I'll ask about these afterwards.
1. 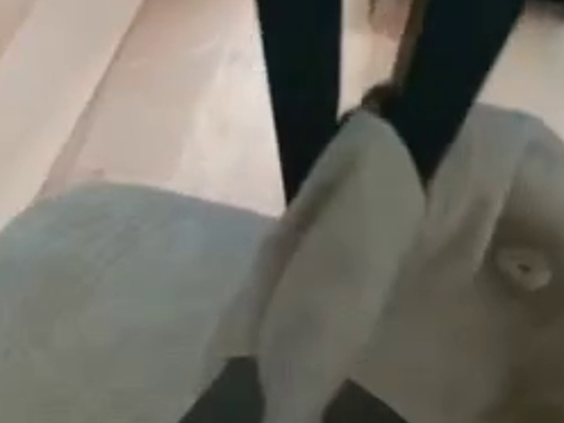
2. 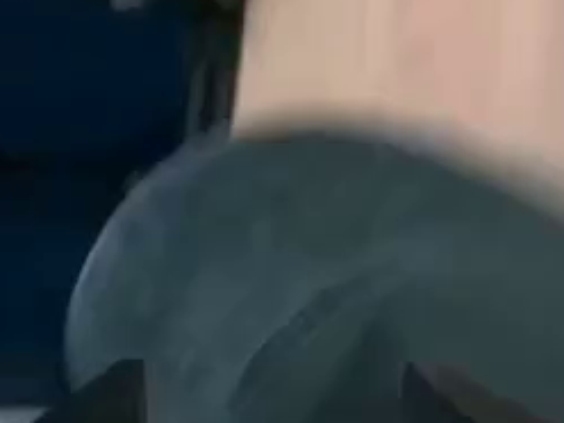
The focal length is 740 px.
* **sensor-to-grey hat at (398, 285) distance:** 19.8 centimetres
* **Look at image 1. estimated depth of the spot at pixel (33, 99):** 30.3 centimetres
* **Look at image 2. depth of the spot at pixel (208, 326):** 21.7 centimetres
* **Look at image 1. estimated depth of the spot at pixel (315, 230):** 9.5 centimetres
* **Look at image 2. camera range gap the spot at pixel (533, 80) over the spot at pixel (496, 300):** 4.7 centimetres
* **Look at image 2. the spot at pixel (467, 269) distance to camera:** 19.9 centimetres
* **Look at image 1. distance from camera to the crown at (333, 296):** 9.1 centimetres
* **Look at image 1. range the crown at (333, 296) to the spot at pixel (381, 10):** 31.8 centimetres
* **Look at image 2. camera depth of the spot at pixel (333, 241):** 21.5 centimetres
